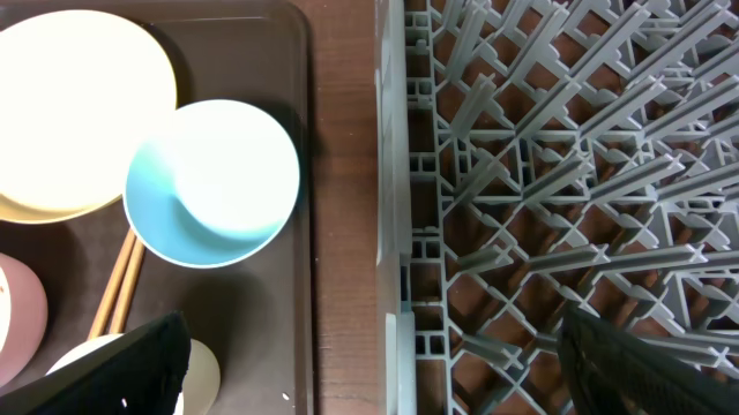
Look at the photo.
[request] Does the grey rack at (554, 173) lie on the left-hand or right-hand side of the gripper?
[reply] Right, judging by the image.
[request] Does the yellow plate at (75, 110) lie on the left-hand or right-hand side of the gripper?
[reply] Left, judging by the image.
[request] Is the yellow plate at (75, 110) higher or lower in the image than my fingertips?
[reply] In the image, the yellow plate at (75, 110) appears higher than the fingertips.
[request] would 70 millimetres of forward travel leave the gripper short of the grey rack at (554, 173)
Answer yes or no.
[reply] Yes
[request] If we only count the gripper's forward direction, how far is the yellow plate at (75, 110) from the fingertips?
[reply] Looks like 242 millimetres.
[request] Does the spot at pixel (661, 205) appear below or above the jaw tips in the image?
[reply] The spot at pixel (661, 205) appears above the jaw tips in the image.
